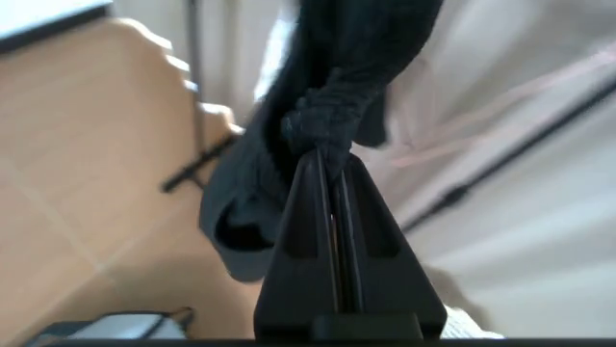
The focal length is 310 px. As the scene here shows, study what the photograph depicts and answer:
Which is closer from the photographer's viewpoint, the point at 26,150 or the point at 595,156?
the point at 595,156

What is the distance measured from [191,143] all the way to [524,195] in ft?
4.259

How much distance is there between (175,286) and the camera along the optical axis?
3.793 ft

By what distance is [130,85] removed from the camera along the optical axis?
1.538m

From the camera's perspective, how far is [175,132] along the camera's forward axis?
146.5 cm

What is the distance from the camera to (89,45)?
159.4 centimetres

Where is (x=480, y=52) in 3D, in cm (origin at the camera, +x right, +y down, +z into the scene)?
(35.5, -24.8, 63.0)

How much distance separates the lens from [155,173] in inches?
52.88

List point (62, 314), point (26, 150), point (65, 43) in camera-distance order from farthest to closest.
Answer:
point (65, 43)
point (26, 150)
point (62, 314)

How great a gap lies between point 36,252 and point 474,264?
1.558m

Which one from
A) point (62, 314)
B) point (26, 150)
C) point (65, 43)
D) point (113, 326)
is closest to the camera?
point (113, 326)

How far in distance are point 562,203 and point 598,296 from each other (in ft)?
1.057

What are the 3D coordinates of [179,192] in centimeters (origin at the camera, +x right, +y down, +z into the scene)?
(-54.6, 7.8, 133.1)

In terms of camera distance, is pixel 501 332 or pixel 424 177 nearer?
pixel 424 177

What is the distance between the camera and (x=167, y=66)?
1.653 meters

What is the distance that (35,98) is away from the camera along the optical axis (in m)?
1.377

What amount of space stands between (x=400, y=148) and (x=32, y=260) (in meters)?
1.330

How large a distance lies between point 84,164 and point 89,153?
0.055 m

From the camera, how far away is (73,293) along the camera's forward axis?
1073mm

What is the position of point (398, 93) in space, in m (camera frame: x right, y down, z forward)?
(0.239, -0.208, 0.808)

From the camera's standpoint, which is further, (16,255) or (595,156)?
(16,255)

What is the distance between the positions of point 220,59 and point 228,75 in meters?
0.070

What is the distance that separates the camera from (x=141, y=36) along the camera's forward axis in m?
1.715
